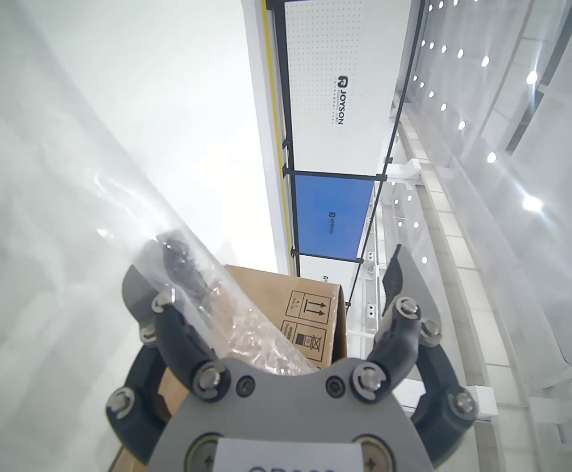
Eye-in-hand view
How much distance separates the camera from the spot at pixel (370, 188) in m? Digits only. 2.47
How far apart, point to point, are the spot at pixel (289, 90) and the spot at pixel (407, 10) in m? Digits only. 1.06
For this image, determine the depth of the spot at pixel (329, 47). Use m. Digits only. 1.67
